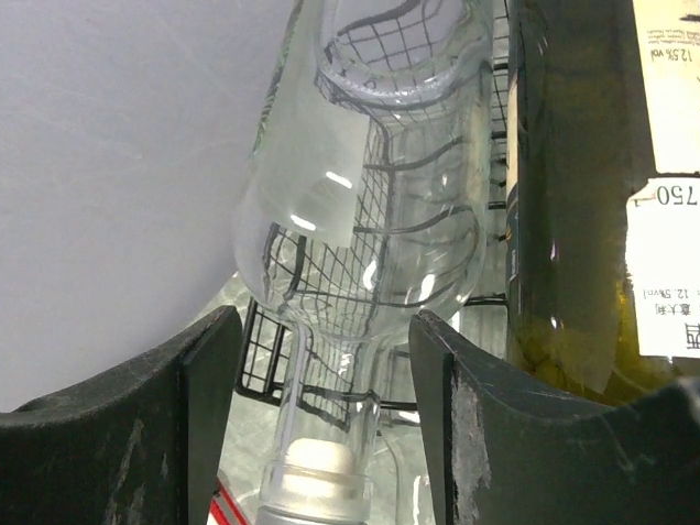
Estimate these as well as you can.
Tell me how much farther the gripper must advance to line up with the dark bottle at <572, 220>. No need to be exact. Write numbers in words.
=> one centimetre
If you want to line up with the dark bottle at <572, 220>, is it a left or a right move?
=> right
